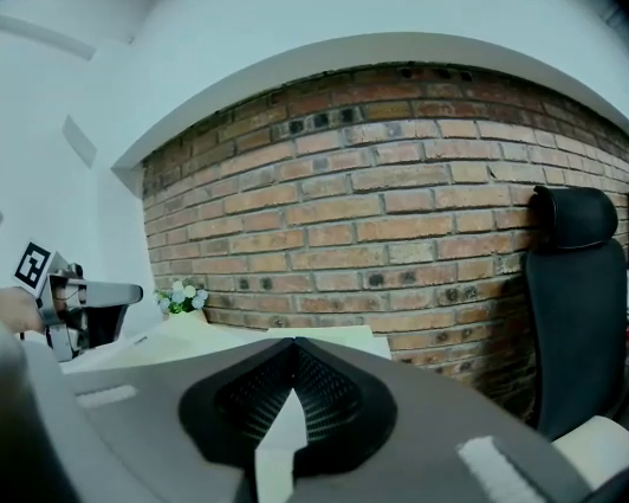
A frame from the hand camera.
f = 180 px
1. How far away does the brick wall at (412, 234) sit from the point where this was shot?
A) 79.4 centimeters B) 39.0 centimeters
B
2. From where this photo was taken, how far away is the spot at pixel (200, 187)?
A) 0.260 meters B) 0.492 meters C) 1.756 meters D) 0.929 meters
B
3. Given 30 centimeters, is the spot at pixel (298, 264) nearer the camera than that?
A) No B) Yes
A
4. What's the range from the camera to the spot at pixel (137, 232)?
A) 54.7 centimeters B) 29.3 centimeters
A
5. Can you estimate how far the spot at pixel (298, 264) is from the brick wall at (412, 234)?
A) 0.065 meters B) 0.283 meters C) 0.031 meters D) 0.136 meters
B
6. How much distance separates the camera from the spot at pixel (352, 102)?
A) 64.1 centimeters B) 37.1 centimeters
B
